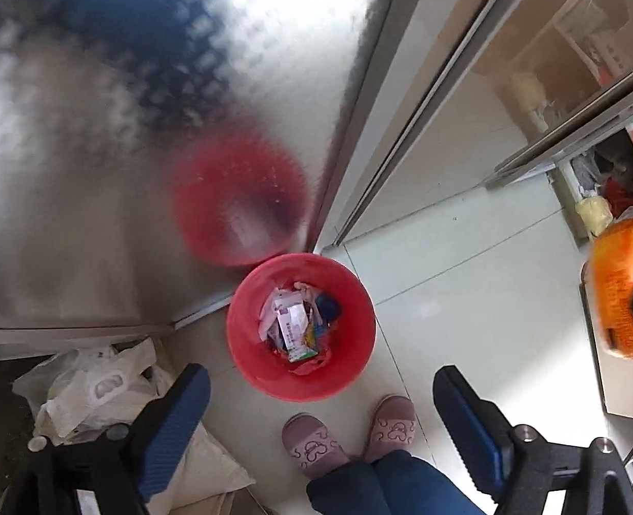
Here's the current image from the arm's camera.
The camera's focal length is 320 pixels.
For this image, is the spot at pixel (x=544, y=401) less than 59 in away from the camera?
yes
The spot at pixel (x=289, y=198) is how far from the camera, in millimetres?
242 mm
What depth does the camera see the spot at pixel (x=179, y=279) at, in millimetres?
305 mm
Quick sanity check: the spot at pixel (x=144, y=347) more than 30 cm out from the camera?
yes
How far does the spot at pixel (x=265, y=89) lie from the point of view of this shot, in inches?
4.2 in
